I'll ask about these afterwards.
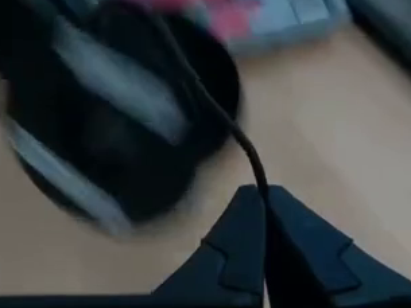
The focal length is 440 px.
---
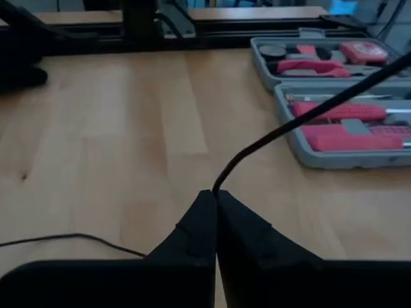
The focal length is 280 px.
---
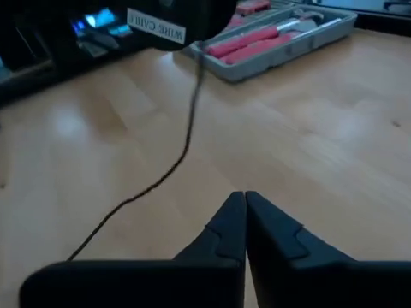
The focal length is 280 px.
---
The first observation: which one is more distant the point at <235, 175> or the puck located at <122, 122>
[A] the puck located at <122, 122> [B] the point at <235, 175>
[B]

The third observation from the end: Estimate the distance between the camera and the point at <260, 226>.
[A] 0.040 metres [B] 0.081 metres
[B]

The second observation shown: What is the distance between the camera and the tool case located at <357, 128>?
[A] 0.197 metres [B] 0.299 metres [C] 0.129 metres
[B]

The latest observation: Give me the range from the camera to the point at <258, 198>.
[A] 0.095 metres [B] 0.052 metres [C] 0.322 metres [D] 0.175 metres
[A]

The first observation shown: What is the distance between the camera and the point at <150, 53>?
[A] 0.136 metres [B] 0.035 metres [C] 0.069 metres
[A]

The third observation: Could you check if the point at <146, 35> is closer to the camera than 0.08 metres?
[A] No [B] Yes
[A]

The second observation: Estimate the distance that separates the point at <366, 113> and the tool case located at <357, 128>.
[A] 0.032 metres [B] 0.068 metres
[A]

